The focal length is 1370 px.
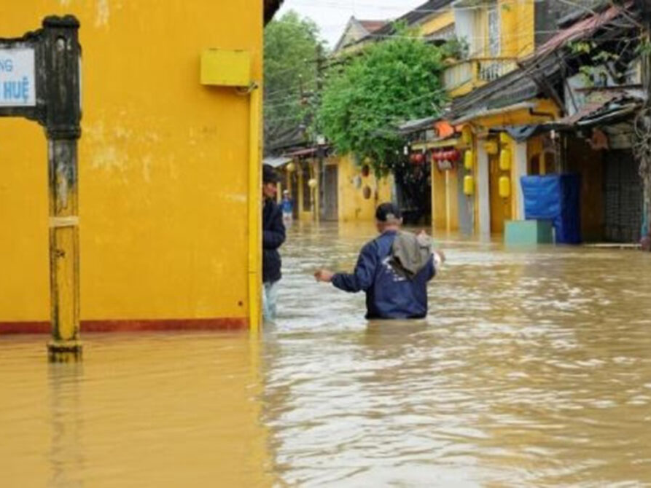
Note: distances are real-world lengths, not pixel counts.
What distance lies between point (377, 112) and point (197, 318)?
31.2 m

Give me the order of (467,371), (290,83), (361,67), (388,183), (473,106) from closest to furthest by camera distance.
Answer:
(467,371)
(473,106)
(361,67)
(388,183)
(290,83)

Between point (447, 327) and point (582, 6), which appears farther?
point (582, 6)

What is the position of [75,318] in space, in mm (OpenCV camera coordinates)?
(-1741, 520, 9533)

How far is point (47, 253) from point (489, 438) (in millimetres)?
5637

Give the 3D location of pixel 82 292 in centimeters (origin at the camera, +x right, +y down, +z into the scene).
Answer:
(-204, 41, 1147)

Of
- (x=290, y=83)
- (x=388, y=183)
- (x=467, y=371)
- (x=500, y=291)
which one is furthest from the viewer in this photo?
(x=290, y=83)

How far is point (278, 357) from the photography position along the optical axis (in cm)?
1014

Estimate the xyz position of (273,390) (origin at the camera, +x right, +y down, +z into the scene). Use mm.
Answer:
(-328, 914, 8576)

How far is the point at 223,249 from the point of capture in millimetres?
11689

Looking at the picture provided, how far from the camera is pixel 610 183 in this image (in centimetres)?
3044

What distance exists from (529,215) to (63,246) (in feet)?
71.9

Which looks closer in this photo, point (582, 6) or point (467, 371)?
point (467, 371)

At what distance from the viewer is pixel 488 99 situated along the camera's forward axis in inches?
1330

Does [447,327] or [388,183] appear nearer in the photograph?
[447,327]

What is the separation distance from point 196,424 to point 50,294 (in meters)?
3.19

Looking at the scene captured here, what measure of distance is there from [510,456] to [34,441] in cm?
236

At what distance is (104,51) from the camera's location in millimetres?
11524

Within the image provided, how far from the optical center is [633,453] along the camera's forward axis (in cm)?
646

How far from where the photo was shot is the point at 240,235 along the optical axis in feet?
38.4

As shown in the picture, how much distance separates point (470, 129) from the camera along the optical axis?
3757cm

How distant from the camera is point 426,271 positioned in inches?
454

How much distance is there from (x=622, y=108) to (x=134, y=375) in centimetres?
1761
